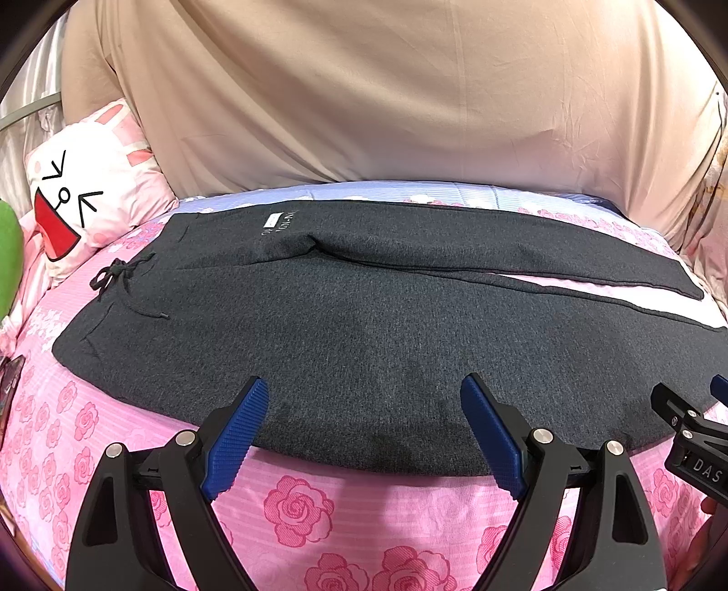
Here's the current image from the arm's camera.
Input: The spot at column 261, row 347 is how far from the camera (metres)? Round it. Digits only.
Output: 0.19
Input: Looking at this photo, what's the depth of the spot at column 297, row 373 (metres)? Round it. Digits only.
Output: 0.17
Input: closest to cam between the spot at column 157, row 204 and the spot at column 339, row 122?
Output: spot at column 339, row 122
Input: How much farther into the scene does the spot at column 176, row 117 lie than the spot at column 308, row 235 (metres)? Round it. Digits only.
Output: 0.11
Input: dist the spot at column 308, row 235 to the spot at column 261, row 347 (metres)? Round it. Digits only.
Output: 0.12
